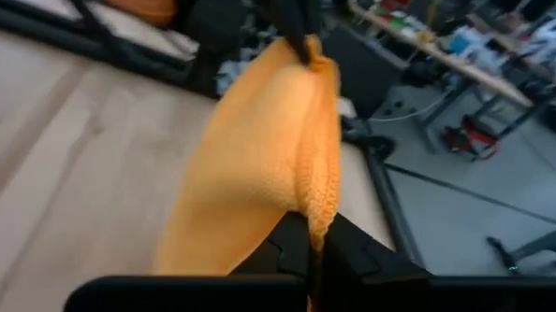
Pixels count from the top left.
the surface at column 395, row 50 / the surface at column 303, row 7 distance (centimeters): 231.6
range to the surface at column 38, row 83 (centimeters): 42.0
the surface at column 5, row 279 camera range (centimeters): 26.4
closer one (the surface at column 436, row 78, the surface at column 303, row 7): surface at column 303, row 7
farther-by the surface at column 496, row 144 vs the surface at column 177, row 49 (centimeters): 252.6
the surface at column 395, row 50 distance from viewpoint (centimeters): 222.5
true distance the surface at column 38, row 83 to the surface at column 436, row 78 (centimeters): 325.5
